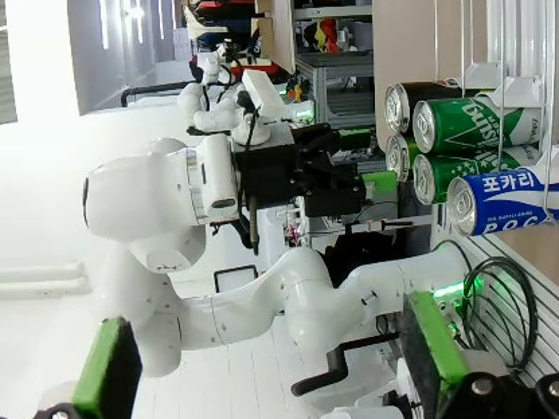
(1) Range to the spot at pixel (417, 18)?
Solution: 0.75 metres.
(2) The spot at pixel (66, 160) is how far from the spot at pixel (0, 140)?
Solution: 0.66 metres.
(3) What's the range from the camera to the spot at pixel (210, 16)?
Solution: 3.79 metres.
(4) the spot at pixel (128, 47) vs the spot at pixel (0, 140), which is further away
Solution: The spot at pixel (128, 47).
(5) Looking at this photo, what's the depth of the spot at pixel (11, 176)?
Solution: 3.99 metres.
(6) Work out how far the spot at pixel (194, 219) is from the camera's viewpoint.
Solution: 0.51 metres.
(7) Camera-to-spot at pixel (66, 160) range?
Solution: 4.06 metres.
